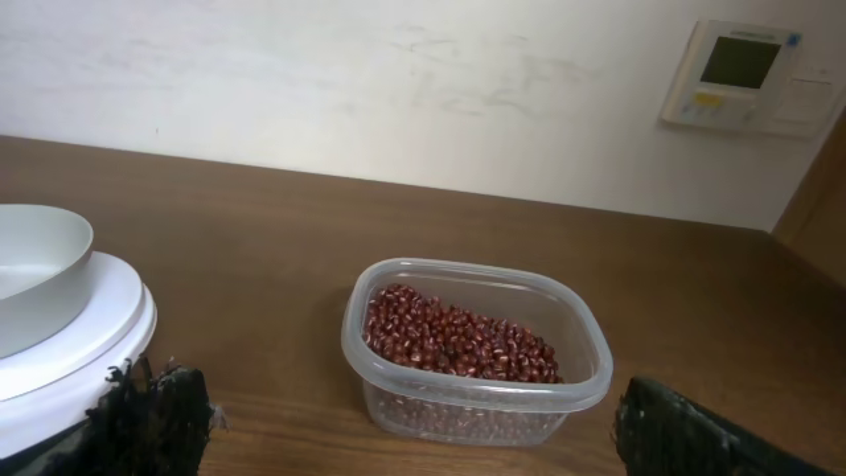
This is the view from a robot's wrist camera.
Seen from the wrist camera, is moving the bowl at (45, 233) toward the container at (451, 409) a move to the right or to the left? right
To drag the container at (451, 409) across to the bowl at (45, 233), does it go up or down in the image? up
